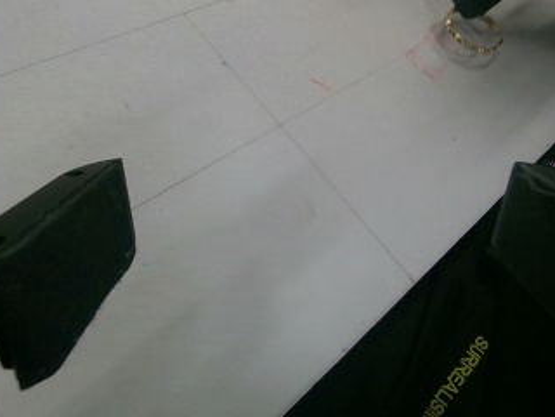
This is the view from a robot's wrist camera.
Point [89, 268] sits 7.5 cm from the camera.
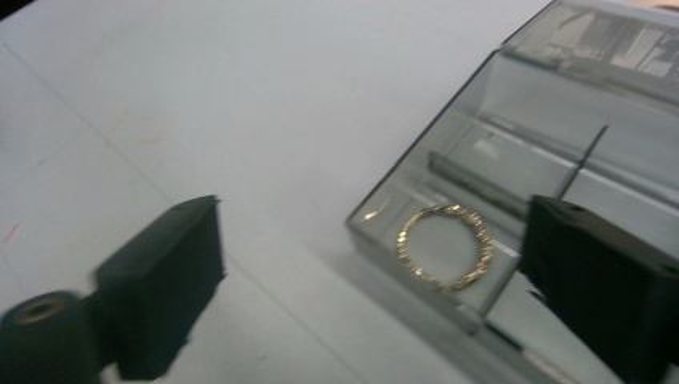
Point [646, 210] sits 16.5 cm from the camera.
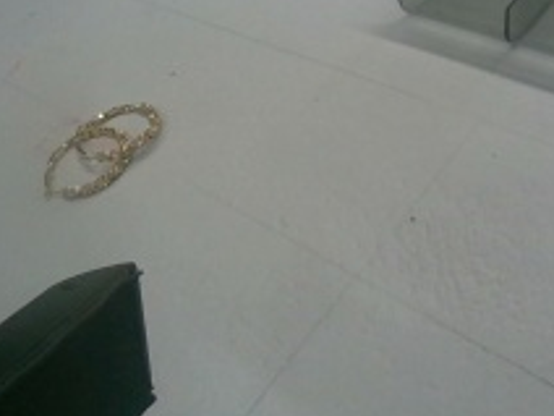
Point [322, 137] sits 26.1 cm from the camera.
